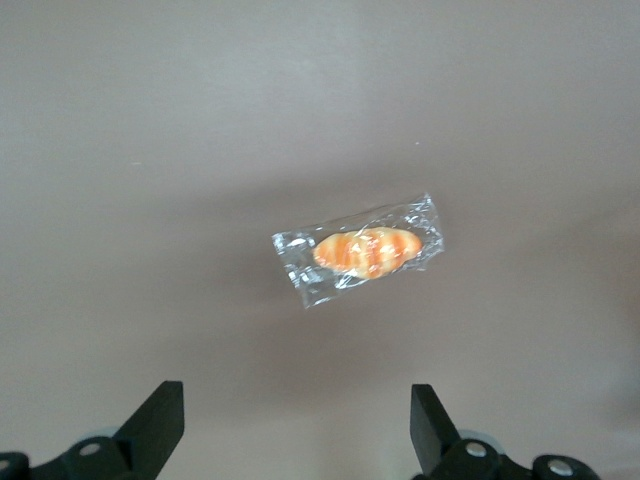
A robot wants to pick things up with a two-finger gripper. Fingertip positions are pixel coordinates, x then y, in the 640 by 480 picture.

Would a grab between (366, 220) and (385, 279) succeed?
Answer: Yes

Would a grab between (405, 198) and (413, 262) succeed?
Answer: No

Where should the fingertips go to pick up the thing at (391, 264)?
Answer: [[371, 221], [379, 279]]

